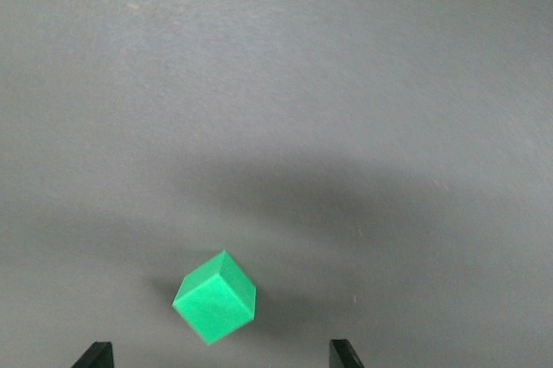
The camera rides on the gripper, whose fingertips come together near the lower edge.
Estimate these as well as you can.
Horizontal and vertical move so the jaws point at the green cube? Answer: left: 0.8 centimeters, then up: 1.6 centimeters
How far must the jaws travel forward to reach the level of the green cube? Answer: 5.1 centimeters
